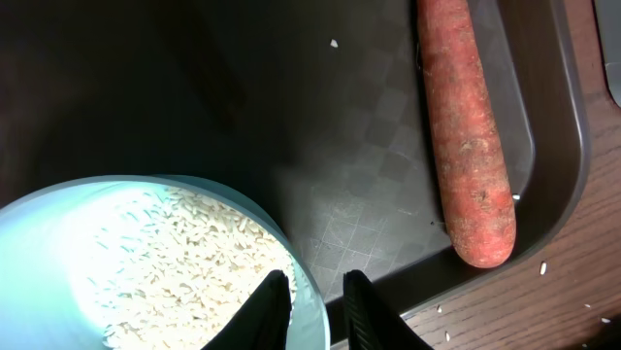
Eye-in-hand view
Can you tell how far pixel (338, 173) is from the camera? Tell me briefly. Pixel (338, 173) is at a depth of 14.1 cm.
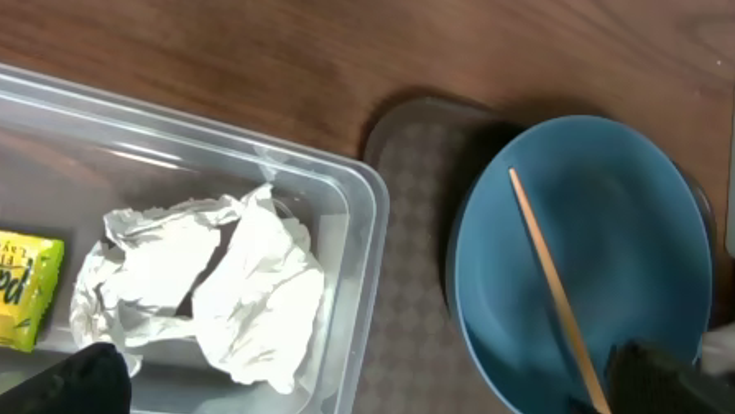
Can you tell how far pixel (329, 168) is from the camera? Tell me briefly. Pixel (329, 168) is at a depth of 24.2 cm.
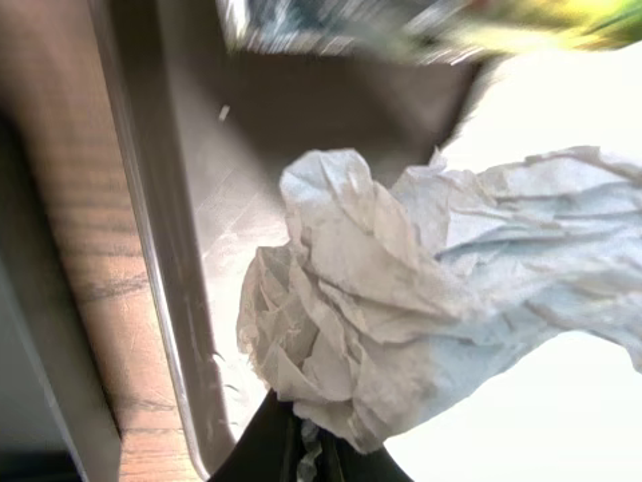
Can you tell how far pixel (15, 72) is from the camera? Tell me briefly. Pixel (15, 72) is at a depth of 12.8 cm.
